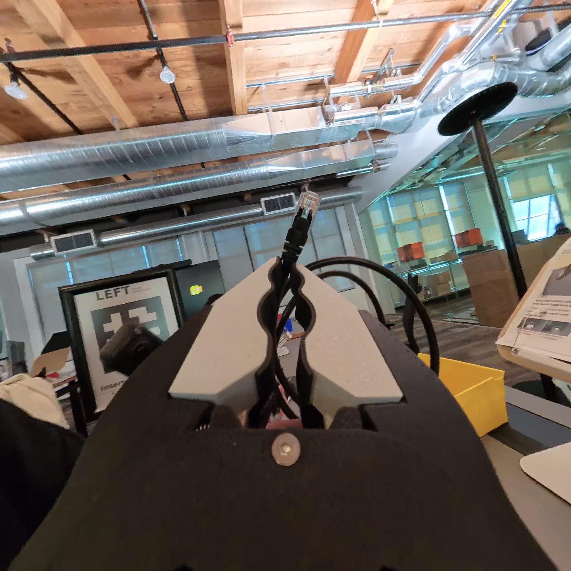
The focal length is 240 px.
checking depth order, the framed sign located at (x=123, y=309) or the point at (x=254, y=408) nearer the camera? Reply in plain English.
The point at (x=254, y=408) is in front.
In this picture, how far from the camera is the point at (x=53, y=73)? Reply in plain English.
214.9 cm, roughly.
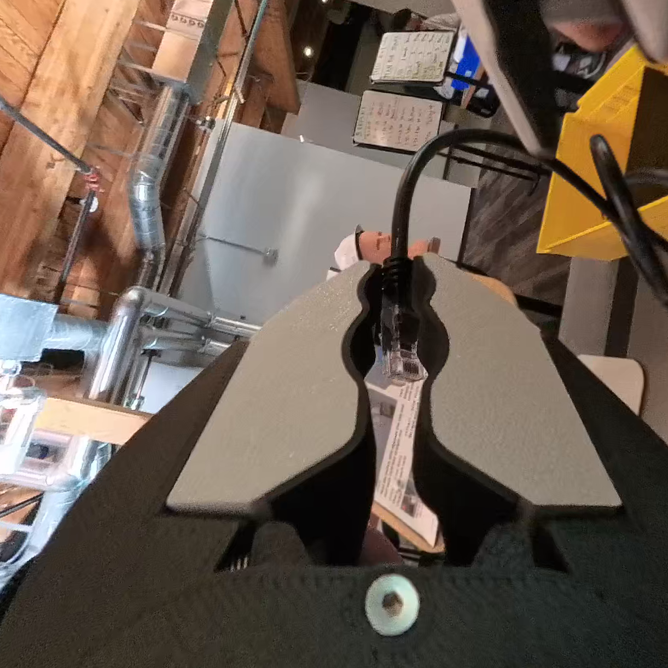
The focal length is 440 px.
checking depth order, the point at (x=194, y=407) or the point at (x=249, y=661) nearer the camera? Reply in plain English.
The point at (x=249, y=661) is in front.
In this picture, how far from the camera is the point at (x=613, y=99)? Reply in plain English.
50.2 cm, roughly.
